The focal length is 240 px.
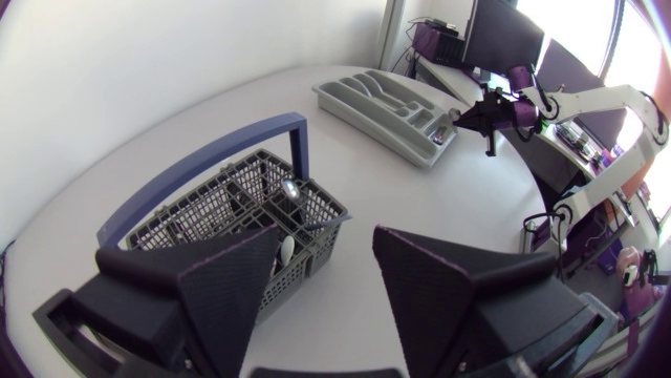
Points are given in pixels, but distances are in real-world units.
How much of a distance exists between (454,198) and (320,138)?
0.33 m

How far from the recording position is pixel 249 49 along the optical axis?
660mm

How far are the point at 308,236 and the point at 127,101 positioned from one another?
0.57 m

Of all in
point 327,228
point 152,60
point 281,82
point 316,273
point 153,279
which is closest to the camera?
point 153,279

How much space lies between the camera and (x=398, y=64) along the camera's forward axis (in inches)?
55.64

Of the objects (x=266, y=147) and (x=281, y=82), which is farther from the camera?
(x=281, y=82)

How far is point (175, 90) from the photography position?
1.755 ft

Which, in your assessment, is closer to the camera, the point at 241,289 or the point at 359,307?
the point at 241,289

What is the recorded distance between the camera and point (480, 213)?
1.386 ft

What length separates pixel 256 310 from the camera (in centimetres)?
8.0

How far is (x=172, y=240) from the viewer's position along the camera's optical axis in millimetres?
208

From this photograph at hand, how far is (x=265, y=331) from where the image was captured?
0.816ft

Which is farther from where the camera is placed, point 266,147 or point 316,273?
point 266,147

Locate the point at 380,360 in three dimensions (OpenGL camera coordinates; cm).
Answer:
(7.1, -24.5, -23.0)

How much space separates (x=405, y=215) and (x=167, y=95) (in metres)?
0.65

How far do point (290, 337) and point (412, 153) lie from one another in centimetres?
40.7

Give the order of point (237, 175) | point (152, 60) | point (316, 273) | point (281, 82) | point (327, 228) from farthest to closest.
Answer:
1. point (281, 82)
2. point (152, 60)
3. point (316, 273)
4. point (237, 175)
5. point (327, 228)

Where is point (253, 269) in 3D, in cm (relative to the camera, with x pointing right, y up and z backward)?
(-2.5, -3.4, -7.6)

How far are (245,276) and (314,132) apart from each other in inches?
19.42

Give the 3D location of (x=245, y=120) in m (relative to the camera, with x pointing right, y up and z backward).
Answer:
(-0.198, 0.127, -0.559)

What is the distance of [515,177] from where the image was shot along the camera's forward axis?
52.7 centimetres

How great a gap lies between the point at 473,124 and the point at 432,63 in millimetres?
954

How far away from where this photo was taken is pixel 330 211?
262 mm
